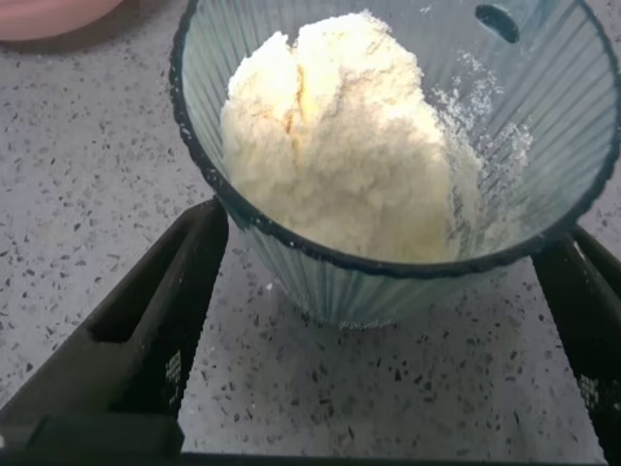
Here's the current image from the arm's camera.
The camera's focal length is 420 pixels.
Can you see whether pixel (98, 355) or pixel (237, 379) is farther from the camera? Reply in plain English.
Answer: It's pixel (237, 379).
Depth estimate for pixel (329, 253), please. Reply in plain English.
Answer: Estimated at 2.4 in.
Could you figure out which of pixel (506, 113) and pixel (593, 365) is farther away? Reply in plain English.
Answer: Pixel (506, 113) is the farther one.
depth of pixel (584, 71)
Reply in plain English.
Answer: Depth: 3.4 in.
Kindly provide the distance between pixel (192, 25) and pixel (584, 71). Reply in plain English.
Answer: It comes to 3.2 in.
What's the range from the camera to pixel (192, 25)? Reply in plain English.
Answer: I'd say 3.4 in.
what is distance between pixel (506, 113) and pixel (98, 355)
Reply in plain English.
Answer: My estimate is 4.3 in.
